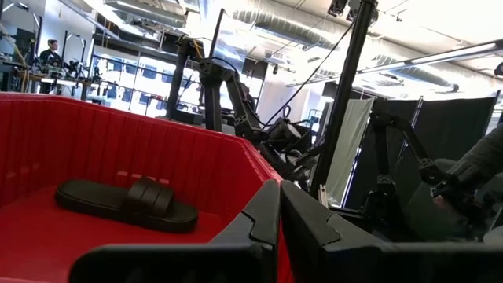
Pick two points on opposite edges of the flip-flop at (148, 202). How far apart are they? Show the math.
True span: about 28.1 cm
Edge pixels: (63, 183), (196, 214)
Span in the image = sqrt((196 - 63)^2 + (214 - 183)^2) = 137 px
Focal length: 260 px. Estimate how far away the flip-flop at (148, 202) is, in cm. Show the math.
Depth = focal length * true span / span in the image = 260 * 28.1 / 137 = 53.3 cm
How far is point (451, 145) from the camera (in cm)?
262.2
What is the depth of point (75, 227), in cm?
44.9
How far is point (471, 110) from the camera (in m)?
2.566
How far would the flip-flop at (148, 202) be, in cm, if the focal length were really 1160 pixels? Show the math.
Depth = focal length * true span / span in the image = 1160 * 28.1 / 137 = 237.9 cm
